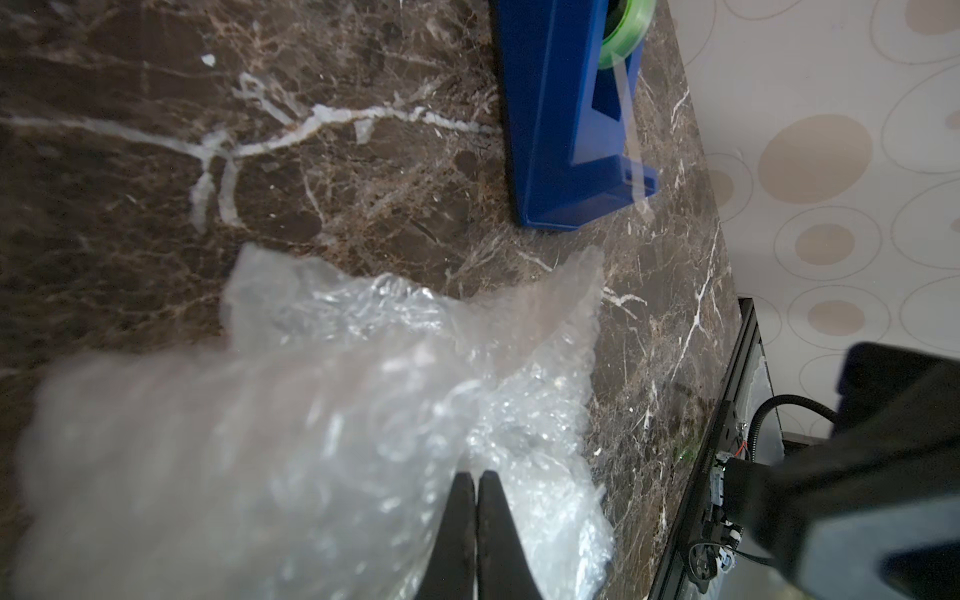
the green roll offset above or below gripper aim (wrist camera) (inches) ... up: 4.9
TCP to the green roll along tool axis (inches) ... 5.8
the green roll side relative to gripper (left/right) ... right
